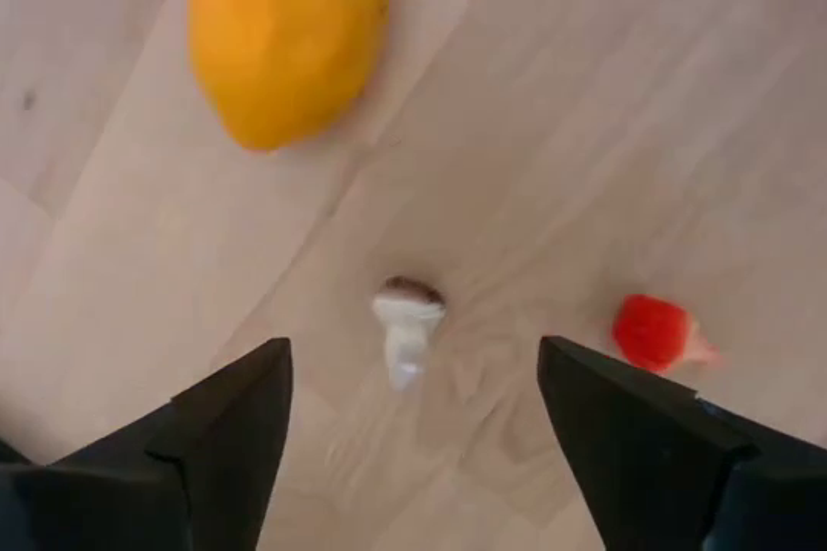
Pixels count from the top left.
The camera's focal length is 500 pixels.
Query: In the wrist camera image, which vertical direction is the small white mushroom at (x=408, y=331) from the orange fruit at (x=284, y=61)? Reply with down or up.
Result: Down.
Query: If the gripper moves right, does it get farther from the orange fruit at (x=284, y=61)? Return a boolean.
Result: True
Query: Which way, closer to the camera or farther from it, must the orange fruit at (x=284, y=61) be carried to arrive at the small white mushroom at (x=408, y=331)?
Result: Farther.
